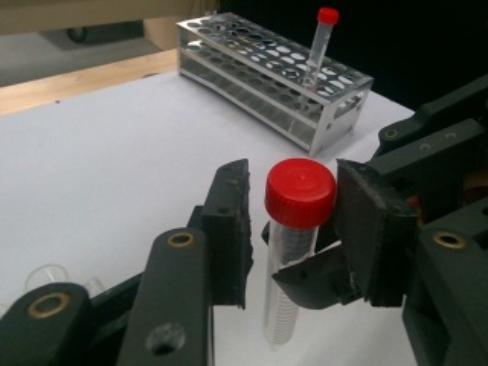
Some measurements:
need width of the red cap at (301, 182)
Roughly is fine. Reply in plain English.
I'd estimate 22 mm.
